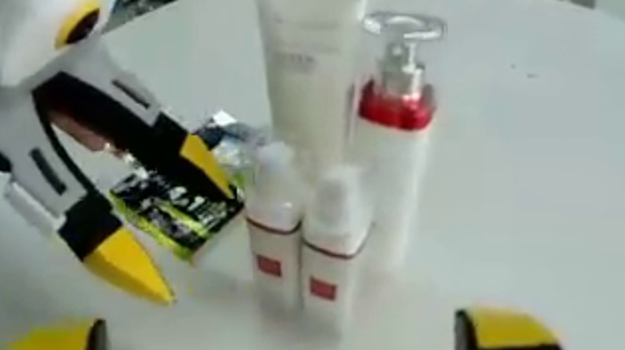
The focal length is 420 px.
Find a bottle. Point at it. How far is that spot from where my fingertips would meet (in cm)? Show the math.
Where the fingertips would meet: pixel (315, 302), depth: about 12.8 cm
Bottle: pixel (397, 106), depth: about 19.6 cm
Ahead = object depth - fingertip depth = 19.6 - 12.8 = 6.8 cm
Right of the fingertips: about 4.5 cm
Down from the fingertips: about -6.8 cm
Straight-line distance = sqrt(ahead^2 + right^2 + down^2) = sqrt(6.8^2 + 4.5^2 + (-6.8)^2) = 10.6 cm
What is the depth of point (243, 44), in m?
0.615
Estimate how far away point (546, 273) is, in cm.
24.4
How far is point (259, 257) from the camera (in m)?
0.212
